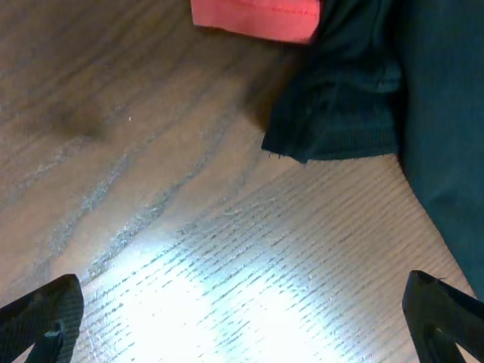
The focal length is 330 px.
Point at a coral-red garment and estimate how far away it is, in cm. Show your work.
Position in the image: (281, 20)
Edges: (194, 21), (318, 21)
Apparent span = 318 - 194 = 124 px
Physical span ~ 5.3 cm
Depth = focal length * physical span / apparent span = 330 * 5.3 / 124 = 14.1 cm
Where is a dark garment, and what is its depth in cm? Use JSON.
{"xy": [479, 51], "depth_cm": 14.4}
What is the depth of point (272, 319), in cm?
18.6
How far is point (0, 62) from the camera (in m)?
0.137
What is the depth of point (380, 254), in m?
0.191
